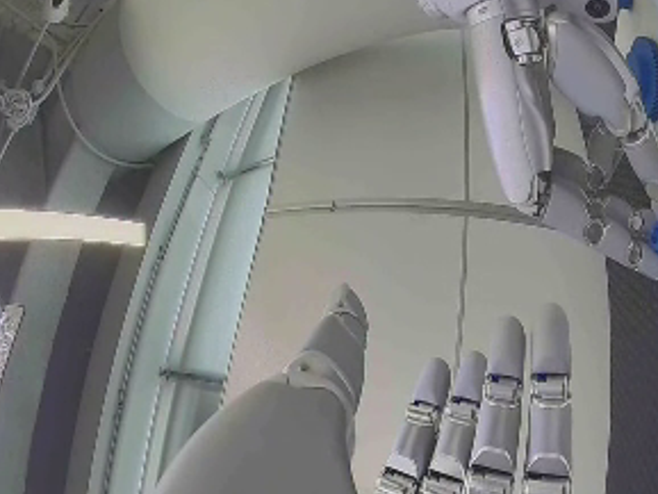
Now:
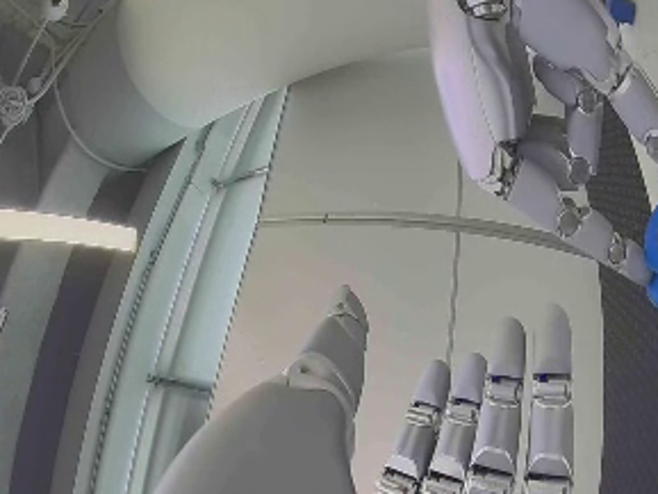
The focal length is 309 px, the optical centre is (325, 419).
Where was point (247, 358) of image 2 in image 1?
[258, 348]
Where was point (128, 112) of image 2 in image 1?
[133, 109]
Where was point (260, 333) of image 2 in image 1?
[271, 323]
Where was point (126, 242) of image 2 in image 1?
[135, 237]
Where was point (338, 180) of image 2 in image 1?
[345, 169]
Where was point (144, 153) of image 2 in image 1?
[150, 149]
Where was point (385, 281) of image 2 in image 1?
[394, 268]
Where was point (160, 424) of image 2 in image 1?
[172, 417]
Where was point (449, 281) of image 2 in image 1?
[458, 266]
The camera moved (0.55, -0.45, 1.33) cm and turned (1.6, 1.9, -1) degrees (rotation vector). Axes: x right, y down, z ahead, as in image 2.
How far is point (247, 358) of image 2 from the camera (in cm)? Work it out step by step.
Same point in image 1: (258, 348)
Lens distortion: too large to triangulate
Depth by eye ≈ 123.3 cm
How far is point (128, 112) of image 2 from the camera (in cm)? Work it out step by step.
Same point in image 1: (133, 109)
Lens distortion: too large to triangulate
Depth by eye ≈ 116.0 cm
